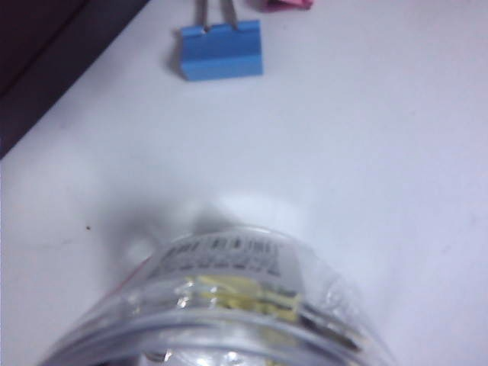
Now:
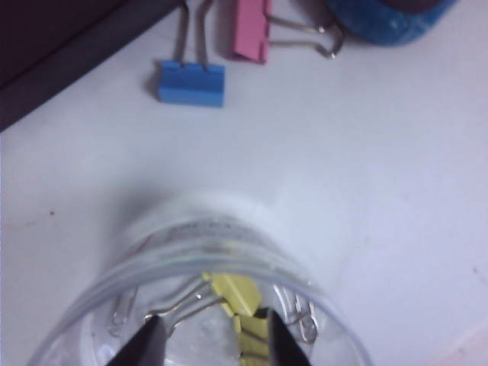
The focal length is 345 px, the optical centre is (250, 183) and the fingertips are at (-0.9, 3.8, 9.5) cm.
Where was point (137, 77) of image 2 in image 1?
[156, 54]
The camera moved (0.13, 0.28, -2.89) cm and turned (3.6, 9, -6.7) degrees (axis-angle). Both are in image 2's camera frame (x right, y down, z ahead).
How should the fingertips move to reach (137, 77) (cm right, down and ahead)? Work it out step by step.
Match in image 1: (156, 54)
Lens distortion: small
With the camera's turn undone = (156, 54) rotated by (-3.6, -9, 6.7) degrees = (113, 59)
Disparity in x = 113 − 137 = -24 px
Pixels from centre = 113 − 250 = -137 px
Depth = (focal length × move right − pixels from centre × move ahead) ÷ disparity = (345 × 0.13 − (-137) × (-2.89)) ÷ (-24) = (44.85 − 395.93) ÷ (-24) = -351.08 ÷ (-24) = 14.6 cm
Right of the camera = (x − centre x) × depth ÷ focal length = (137 − 250) × 14.6 ÷ 345 = -4.8 cm
Down from the camera = (y − centre y) × depth ÷ focal length = (77 − 183) × 14.6 ÷ 345 = -4.5 cm
From the fingertips = (right, down, depth) − fingertips = (-4.8, -4.5, 14.6) − (-0.9, 3.8, 9.5) = (-3.9, -8.3, 5.1) cm
Would the fingertips close on that exact spot? no
